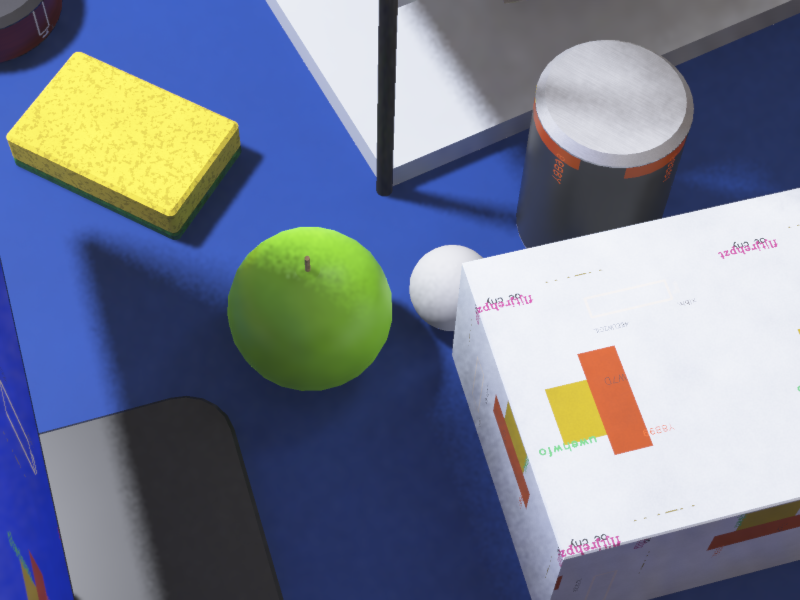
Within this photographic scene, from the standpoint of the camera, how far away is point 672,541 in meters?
0.62

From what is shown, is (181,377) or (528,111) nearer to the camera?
(181,377)

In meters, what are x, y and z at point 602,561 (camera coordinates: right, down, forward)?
(0.084, 0.108, 0.622)

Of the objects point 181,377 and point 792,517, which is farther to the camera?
point 181,377

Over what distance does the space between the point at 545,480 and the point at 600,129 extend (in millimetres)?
169

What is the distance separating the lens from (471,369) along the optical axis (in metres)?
0.71

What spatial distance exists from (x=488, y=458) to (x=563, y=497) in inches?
3.99

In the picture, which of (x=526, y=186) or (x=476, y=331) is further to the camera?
(x=526, y=186)

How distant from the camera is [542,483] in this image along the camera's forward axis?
62.2 centimetres

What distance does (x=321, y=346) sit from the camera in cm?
68.8

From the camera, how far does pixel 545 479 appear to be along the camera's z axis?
24.52 inches

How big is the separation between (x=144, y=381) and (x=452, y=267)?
0.532ft

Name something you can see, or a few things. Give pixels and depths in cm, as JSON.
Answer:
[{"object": "can", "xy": [602, 142], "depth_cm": 68.4}]

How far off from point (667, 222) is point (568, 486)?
0.14 meters

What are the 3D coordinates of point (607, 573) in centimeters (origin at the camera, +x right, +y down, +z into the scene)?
(8.8, 11.6, 63.8)

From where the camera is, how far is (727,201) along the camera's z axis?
80.3cm

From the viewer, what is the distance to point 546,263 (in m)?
0.68

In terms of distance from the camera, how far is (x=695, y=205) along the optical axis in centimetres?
80.1
